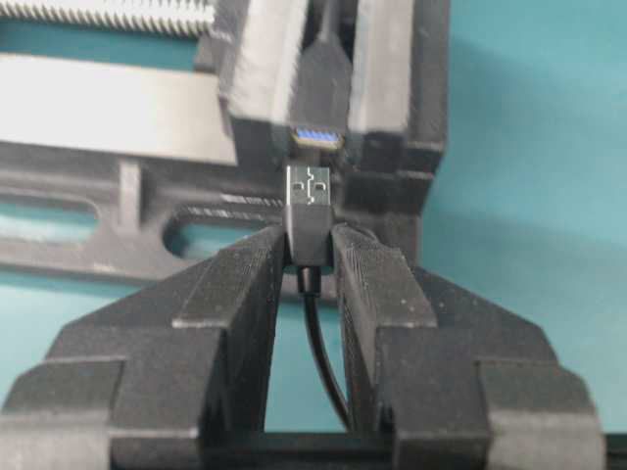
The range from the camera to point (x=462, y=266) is 9 inches.
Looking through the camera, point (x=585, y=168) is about 10 inches away.
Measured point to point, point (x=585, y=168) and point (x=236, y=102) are 6 inches apart.
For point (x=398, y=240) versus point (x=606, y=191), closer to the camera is point (x=398, y=240).
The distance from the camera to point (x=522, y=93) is 11 inches.
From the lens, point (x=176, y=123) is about 8 inches away.
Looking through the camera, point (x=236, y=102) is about 7 inches away.
